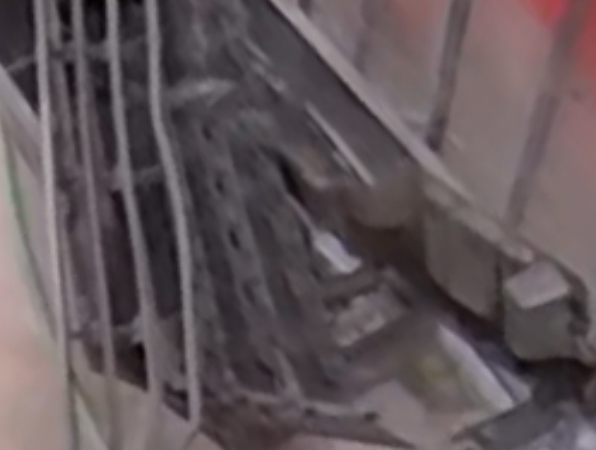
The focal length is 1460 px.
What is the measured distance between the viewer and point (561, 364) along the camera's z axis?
100.3cm

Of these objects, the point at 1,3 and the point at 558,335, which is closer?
the point at 558,335

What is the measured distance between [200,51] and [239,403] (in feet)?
1.28

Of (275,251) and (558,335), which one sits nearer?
(558,335)

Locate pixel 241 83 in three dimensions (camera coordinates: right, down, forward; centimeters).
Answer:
(-5.4, -13.6, 139.8)

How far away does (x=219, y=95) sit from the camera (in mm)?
1398

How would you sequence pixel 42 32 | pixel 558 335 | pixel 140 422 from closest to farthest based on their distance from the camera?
pixel 558 335 → pixel 140 422 → pixel 42 32

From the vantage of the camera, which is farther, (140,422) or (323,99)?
(323,99)

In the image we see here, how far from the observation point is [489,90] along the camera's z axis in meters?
1.59

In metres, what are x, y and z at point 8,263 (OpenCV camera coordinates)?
(-0.312, 0.041, 1.574)

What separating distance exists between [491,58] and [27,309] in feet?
1.84

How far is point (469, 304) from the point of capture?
108.3cm

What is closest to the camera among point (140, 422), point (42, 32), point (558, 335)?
point (558, 335)

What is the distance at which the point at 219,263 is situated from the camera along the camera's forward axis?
4.165 feet

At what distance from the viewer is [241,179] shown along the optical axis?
4.329 ft

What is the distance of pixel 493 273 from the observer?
1.05 meters

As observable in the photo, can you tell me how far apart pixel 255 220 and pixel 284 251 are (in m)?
0.04

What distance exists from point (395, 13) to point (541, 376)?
69.7cm

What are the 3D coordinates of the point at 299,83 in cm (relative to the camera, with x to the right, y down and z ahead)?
(0.1, -14.0, 143.1)

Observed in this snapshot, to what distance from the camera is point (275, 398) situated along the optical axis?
1207 mm

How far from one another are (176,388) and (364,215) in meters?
0.21

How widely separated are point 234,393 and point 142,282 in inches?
4.69

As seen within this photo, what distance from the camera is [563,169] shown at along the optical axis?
4.796ft
